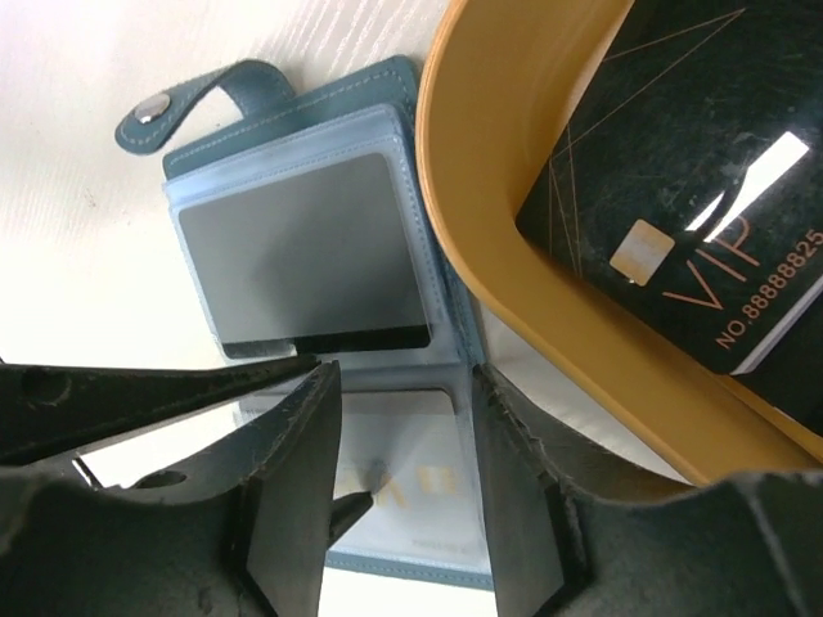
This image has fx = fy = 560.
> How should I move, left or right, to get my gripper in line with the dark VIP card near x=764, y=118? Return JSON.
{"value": "right"}
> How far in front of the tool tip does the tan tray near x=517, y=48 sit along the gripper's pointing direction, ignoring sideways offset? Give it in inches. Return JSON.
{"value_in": 0.8}
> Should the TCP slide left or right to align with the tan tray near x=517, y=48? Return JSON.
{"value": "right"}
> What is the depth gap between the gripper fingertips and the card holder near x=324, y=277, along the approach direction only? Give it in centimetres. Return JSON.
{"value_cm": 2.9}
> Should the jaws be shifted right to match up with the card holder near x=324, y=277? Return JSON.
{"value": false}
